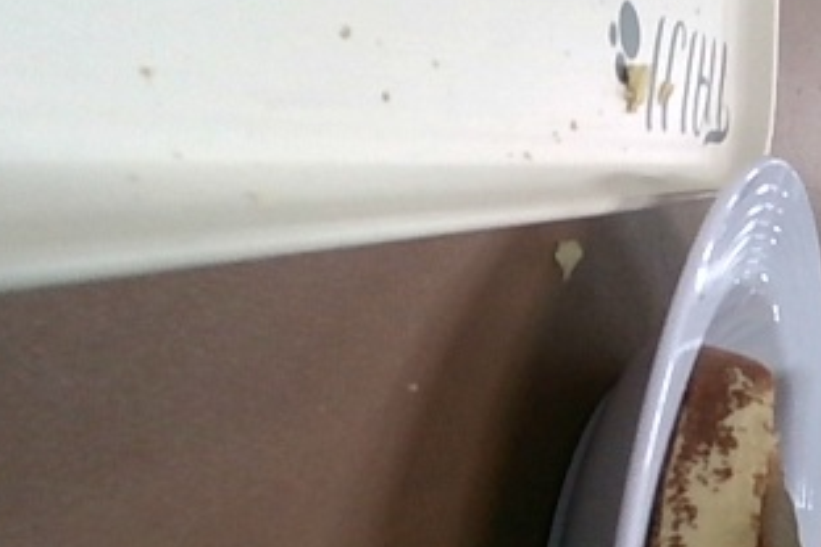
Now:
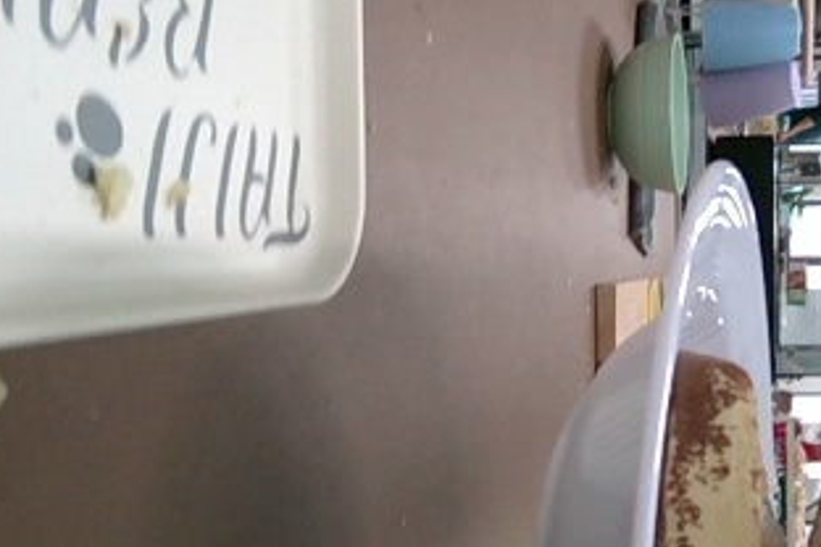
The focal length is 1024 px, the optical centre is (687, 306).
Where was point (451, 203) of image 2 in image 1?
[804, 112]
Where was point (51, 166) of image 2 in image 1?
[606, 64]
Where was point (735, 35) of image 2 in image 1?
out of view
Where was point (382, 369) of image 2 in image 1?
hidden
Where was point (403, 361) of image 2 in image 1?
hidden
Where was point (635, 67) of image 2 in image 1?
out of view
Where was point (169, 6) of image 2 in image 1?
out of view
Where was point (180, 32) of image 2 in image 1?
out of view
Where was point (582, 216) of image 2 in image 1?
out of view
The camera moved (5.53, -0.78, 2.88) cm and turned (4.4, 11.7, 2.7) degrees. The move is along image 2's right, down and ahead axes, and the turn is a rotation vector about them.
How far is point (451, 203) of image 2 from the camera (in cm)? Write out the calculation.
In image 1: (804, 112)
Lens distortion: small
With the camera's turn undone = (804, 112) rotated by (-4.4, -11.7, -2.7) degrees = (587, 193)
Parallax in x = 587 - 451 = 136 px
Pixels from centre = 587 - 687 = -100 px
Depth = (focal length × move right - pixels from centre × move ahead) / parallax = (1024 × 5.53 - (-100) × 2.88) / 136 = (5662.72 - (-288)) / 136 = 5950.72 / 136 = 43.8 cm
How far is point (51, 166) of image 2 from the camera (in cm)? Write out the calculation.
In image 1: (606, 64)
Lens distortion: small
With the camera's turn undone = (606, 64) rotated by (-4.4, -11.7, -2.7) degrees = (382, 147)
Parallax in x = 382 - 51 = 331 px
Pixels from centre = 382 - 687 = -305 px
Depth = (focal length × move right - pixels from centre × move ahead) / parallax = (1024 × 5.53 - (-305) × 2.88) / 331 = (5662.72 - (-878.4)) / 331 = 6541.12 / 331 = 19.8 cm
